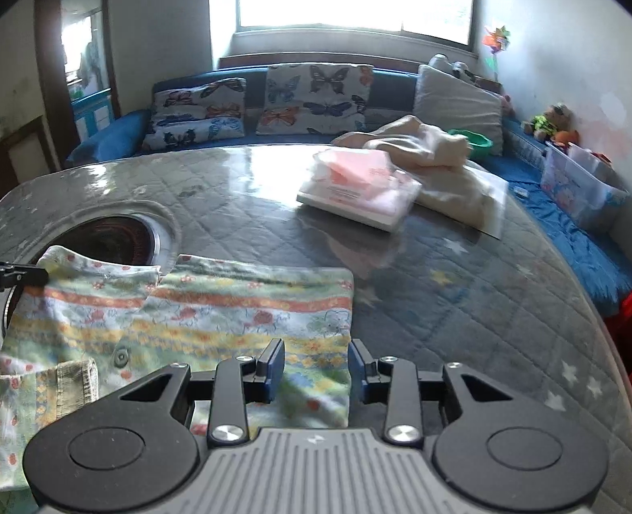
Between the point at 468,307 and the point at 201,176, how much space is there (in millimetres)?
398

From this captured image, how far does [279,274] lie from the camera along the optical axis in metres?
0.26

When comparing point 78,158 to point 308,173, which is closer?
point 308,173

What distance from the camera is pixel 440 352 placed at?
0.20 metres

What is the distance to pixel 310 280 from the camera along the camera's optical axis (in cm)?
25.2

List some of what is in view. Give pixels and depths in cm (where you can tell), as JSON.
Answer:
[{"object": "blue sofa", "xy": [114, 139], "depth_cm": 124.7}, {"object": "small round button", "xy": [122, 357], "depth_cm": 16.8}, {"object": "garment", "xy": [251, 313], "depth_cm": 20.2}, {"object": "beige cloth", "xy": [428, 155], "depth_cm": 38.4}, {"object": "ribbed cuff", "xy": [80, 377]}]

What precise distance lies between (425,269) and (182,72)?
2.07 meters

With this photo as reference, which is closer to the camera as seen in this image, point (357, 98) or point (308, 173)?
point (308, 173)

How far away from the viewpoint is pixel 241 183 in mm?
401

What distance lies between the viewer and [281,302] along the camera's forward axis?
211 mm

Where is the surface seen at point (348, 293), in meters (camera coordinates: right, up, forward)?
(0.026, -0.029, 0.236)

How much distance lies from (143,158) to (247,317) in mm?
501

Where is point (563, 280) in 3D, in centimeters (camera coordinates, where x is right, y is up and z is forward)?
(29.3, -2.3, 26.4)

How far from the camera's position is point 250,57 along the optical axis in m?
1.73

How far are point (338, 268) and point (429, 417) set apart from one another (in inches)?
5.99

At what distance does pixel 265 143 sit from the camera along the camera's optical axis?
146.9 cm

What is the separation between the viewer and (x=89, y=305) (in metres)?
0.22

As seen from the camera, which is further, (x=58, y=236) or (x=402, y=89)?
(x=402, y=89)
